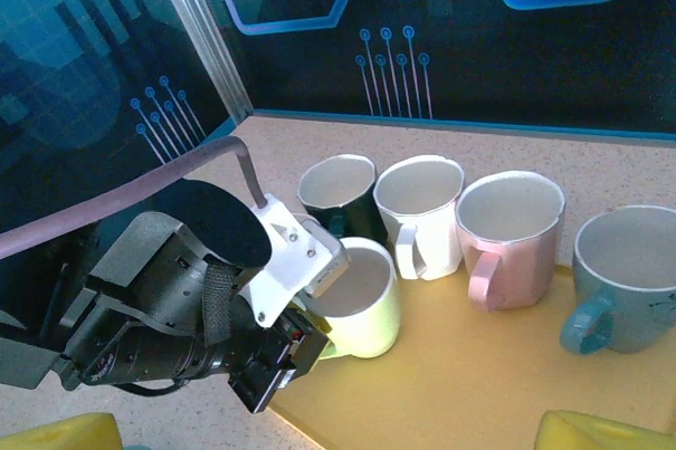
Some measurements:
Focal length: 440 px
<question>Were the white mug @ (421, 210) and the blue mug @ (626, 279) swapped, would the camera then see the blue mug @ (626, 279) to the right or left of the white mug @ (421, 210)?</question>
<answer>Left</answer>
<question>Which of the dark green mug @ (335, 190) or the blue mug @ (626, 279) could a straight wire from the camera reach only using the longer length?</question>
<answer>The dark green mug</answer>
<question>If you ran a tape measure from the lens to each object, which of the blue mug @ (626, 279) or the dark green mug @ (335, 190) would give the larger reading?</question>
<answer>The dark green mug</answer>
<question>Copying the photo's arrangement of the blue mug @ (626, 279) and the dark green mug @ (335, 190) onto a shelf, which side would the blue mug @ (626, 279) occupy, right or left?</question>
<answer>Right</answer>
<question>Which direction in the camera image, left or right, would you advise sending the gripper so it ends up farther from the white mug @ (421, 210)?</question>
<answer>Left</answer>
